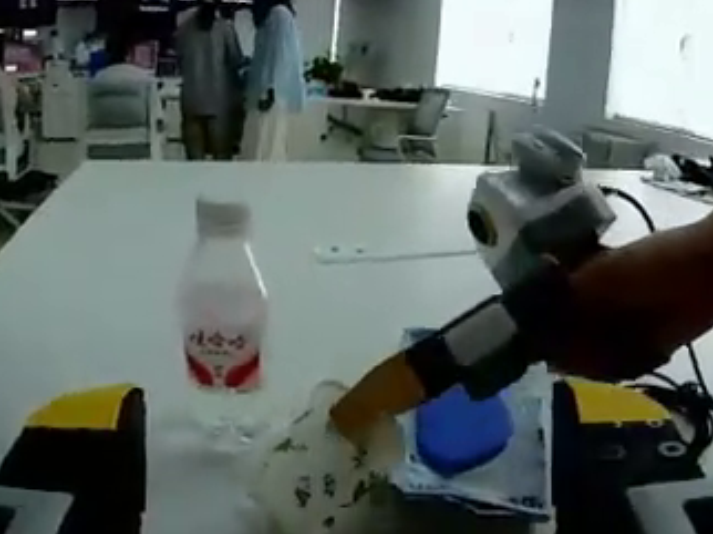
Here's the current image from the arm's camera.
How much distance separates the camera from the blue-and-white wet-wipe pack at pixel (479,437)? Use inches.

Maybe 12.5 in.

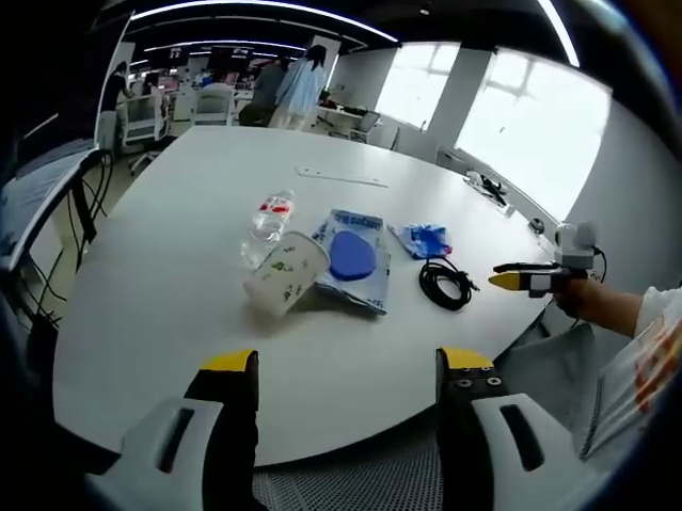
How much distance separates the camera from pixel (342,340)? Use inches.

Maybe 9.7 in.

